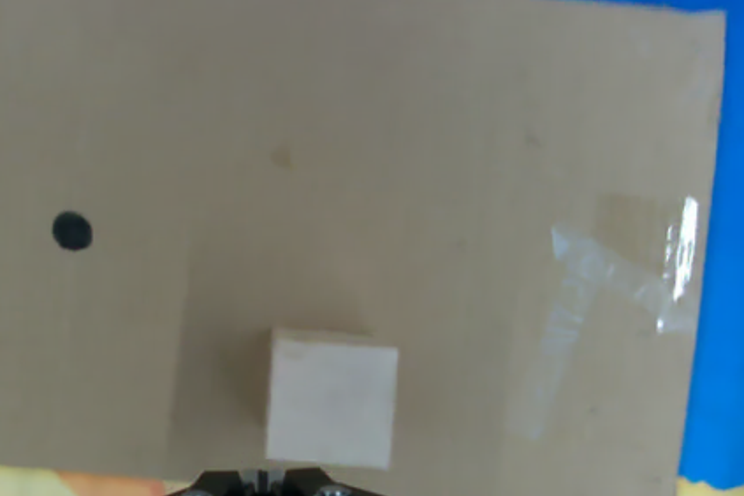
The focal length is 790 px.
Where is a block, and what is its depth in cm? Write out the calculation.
Pixel: (329, 415)
Opposite edges: (270, 395), (394, 403)
Size in pixels = √((394 - 270)² + (403 - 395)²) = 124 px
True size ≈ 6.0 cm
Distance from the camera = focal length × true size / size in pixels = 790 × 6.0 / 124 = 38.2 cm
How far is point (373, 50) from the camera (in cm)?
44.0
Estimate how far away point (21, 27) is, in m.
0.44
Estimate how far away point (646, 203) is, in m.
0.45
